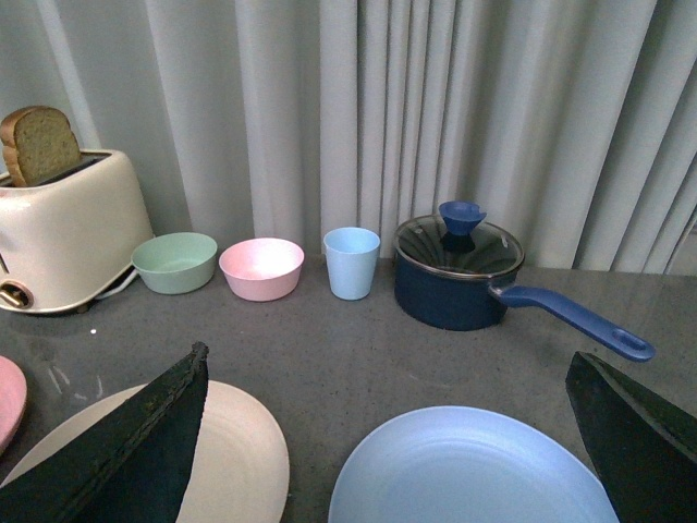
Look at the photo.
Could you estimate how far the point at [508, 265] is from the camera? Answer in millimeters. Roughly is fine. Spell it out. Five hundred thirty-nine millimetres.
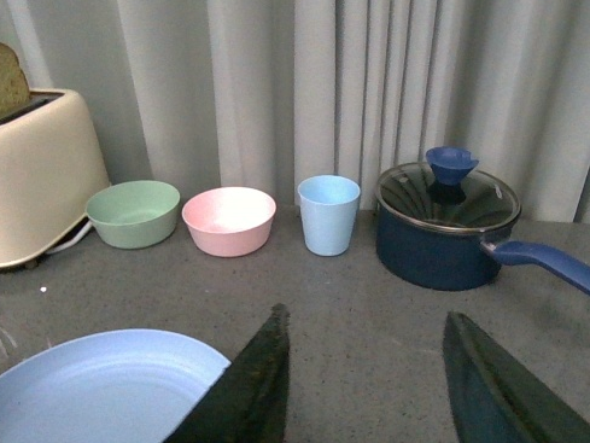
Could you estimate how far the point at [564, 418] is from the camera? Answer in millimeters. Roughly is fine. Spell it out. Sixty-seven millimetres.
